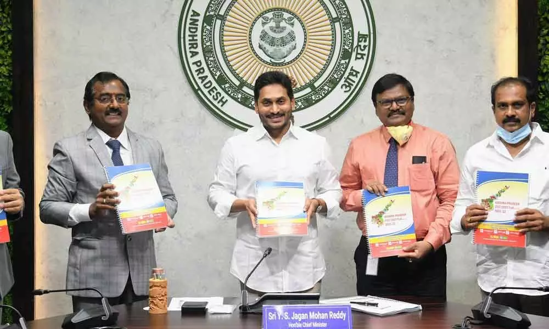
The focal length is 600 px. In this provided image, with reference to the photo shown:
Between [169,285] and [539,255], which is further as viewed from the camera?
[169,285]

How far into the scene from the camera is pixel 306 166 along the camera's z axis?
118 inches

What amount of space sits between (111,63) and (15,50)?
0.62 meters

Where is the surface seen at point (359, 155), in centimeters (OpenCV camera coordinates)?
(45, -5, 319)

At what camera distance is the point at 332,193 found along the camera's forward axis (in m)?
3.04

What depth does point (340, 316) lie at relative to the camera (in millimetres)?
1878

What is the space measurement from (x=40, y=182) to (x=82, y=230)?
1.36m

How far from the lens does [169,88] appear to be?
160 inches

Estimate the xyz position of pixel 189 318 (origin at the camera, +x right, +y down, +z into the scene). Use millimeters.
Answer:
(-312, 569, 2207)

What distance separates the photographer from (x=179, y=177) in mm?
4121

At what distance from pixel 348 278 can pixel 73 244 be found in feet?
6.48

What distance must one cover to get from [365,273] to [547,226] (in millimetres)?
889

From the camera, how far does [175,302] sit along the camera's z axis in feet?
8.05

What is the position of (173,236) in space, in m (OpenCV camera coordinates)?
(-0.70, 0.50, 4.13)

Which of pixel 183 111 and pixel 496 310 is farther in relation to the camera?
pixel 183 111

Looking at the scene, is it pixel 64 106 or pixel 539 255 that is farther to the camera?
pixel 64 106

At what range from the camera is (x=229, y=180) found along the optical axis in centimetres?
303

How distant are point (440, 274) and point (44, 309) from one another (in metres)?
2.69

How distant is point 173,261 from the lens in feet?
13.6

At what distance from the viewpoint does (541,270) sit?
9.05ft

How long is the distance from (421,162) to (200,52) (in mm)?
1765

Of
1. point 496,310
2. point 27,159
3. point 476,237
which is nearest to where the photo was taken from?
point 496,310

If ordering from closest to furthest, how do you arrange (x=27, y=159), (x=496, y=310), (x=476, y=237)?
(x=496, y=310) < (x=476, y=237) < (x=27, y=159)
